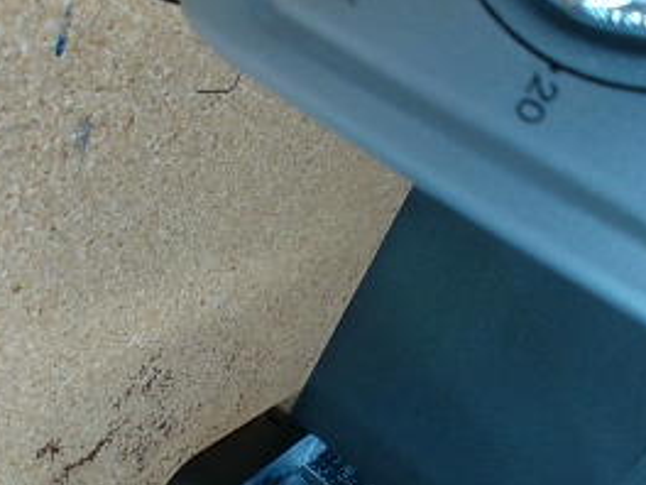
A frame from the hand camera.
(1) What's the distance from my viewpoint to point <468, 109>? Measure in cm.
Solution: 7.2cm
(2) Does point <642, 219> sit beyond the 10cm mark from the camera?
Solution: no
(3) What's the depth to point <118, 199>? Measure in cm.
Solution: 22.6cm
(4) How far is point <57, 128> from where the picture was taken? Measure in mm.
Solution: 189mm
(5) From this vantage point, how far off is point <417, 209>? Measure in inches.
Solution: 18.1in
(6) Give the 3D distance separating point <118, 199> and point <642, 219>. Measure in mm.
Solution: 182mm
